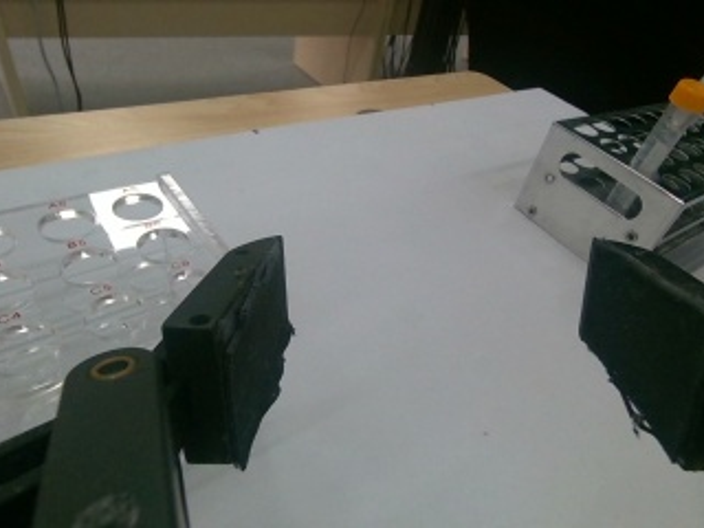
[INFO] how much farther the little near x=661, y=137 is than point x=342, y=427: 2.6 inches
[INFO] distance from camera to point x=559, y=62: 46.1 inches
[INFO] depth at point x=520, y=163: 16.7 inches
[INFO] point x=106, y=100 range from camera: 68.7 inches
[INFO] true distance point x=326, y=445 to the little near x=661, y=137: 10.2 inches
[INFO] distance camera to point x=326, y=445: 8.0 inches
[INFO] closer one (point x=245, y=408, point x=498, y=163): point x=245, y=408
